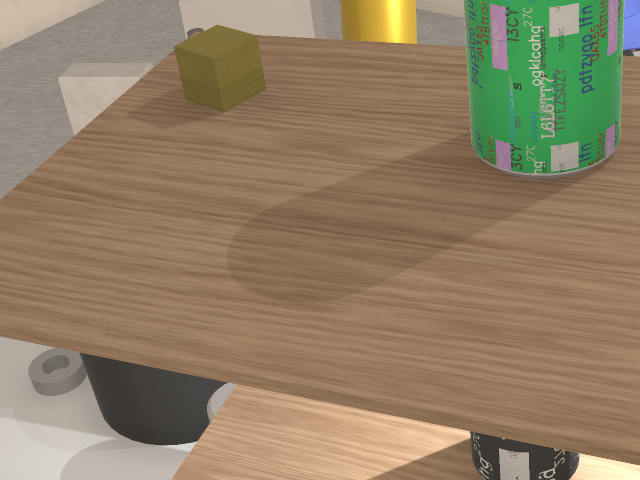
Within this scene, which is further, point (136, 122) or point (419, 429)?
point (419, 429)

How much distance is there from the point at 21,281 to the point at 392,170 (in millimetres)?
170

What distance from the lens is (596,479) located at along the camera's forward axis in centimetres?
65.6

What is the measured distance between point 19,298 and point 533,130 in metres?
0.23

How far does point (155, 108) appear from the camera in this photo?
22.76 inches

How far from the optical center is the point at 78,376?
3.924 feet

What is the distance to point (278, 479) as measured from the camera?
69.0 centimetres

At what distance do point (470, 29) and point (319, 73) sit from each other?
0.15 metres

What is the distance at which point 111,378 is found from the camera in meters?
1.07

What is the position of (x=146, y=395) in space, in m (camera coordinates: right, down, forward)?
(-0.171, 0.153, 1.064)

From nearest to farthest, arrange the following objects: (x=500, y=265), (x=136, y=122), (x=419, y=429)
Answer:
(x=500, y=265)
(x=136, y=122)
(x=419, y=429)

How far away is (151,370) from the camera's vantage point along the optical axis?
1043 mm

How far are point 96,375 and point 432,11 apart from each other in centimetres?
324.5

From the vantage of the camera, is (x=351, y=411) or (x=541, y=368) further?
(x=351, y=411)

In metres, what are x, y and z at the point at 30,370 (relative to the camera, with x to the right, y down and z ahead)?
(-0.322, 0.145, 1.203)

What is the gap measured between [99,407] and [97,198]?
68.7cm

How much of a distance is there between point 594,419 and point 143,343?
168 mm

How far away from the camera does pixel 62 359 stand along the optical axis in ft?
4.01

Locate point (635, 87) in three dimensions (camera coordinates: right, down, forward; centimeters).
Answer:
(15.4, -7.5, 52.9)

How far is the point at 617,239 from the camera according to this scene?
427 millimetres

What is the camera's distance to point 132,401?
1074mm

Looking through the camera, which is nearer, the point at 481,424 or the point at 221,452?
the point at 481,424

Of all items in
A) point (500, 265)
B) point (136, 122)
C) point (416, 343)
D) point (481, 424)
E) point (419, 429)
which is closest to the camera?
point (481, 424)
